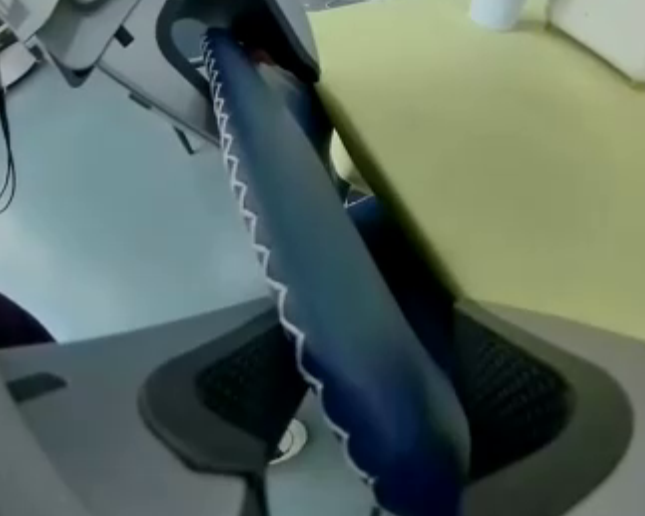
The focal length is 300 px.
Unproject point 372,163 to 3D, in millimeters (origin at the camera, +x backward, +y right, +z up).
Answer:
(-215, 36, 69)

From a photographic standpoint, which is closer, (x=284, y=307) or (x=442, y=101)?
(x=284, y=307)

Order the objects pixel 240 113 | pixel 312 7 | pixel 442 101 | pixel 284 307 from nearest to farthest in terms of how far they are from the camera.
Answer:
pixel 284 307, pixel 240 113, pixel 442 101, pixel 312 7

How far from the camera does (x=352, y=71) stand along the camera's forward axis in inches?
10.18

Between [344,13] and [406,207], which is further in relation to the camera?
[344,13]

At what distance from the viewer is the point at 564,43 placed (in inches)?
10.51

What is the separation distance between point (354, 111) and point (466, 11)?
303 millimetres

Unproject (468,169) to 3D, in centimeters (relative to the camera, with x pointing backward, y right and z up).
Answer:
(-20.3, 11.0, 6.3)

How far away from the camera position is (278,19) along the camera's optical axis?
137mm

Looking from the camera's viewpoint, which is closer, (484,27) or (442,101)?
(442,101)

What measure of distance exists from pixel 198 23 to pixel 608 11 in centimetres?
47.6

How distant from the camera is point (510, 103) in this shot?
227mm

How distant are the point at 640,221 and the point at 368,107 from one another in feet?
0.855

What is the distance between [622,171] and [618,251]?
9.5 centimetres

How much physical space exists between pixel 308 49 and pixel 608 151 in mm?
291

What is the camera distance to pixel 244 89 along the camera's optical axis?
128 mm

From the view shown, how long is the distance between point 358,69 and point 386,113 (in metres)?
0.074

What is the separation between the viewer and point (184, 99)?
0.128 meters

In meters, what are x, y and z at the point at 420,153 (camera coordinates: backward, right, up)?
(-0.212, 0.074, 0.078)

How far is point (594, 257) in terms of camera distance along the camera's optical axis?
166 millimetres

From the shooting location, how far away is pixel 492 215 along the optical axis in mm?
187

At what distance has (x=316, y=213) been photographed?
0.112m

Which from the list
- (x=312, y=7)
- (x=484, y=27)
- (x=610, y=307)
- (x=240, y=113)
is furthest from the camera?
(x=312, y=7)
